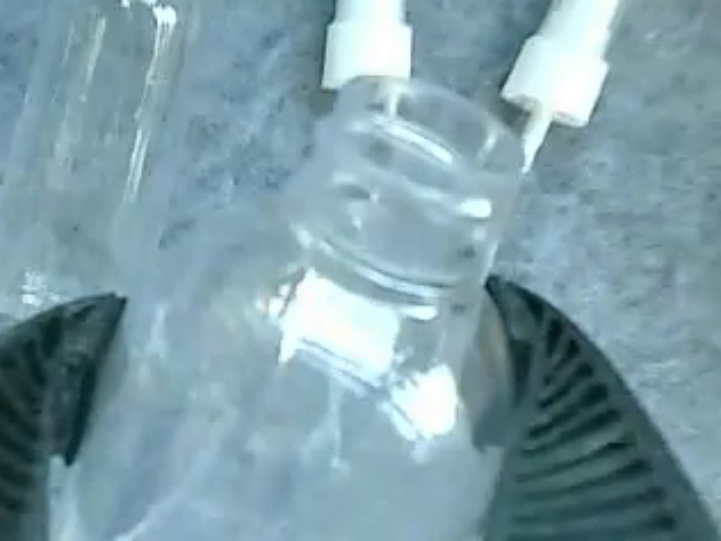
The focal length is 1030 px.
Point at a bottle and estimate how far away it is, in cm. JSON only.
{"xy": [83, 195], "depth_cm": 27.9}
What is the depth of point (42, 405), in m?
0.100
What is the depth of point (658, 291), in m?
0.278
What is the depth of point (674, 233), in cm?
27.9
